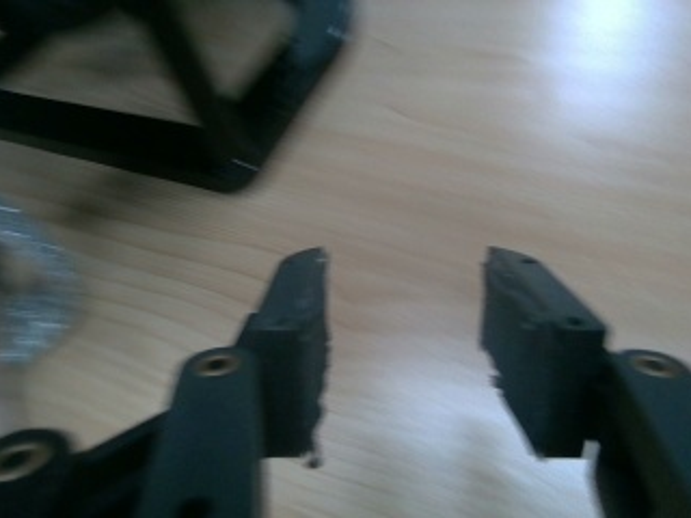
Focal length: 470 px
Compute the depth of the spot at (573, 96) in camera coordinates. about 22.2 cm
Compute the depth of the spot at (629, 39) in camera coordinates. about 23.7 cm
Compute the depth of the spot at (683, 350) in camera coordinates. about 15.1 cm
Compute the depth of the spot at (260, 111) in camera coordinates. about 23.8 cm
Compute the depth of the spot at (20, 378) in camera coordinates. about 19.2 cm
